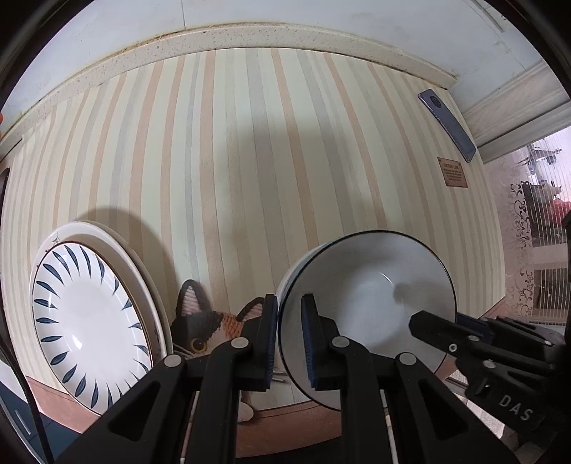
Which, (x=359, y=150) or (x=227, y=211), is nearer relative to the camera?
(x=227, y=211)

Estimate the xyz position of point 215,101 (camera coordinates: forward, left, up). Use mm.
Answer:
(211, 87, 169)

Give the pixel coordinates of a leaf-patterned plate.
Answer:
(86, 321)

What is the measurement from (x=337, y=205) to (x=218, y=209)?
12.1 centimetres

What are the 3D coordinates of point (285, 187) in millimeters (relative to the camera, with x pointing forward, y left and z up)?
(216, 3, 56)

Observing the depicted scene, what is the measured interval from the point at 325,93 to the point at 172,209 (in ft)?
0.783

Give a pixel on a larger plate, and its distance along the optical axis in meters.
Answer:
(139,264), 0.152 meters

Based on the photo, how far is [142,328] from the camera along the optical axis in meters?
0.136

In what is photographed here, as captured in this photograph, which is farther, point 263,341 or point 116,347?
point 116,347

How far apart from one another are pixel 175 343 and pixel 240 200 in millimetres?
158

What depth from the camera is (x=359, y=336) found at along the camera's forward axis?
147 mm

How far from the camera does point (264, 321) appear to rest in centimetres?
9.6

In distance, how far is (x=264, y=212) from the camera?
209mm

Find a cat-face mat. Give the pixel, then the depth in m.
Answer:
(203, 328), 0.187 m

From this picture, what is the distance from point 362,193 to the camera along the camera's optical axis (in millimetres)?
233

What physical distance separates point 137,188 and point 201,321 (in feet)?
0.497

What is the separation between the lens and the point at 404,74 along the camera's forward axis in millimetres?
288

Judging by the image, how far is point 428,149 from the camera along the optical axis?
268 millimetres

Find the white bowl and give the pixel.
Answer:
(371,314)

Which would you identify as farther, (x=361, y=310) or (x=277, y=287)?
(x=277, y=287)

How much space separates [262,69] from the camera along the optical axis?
0.228 meters
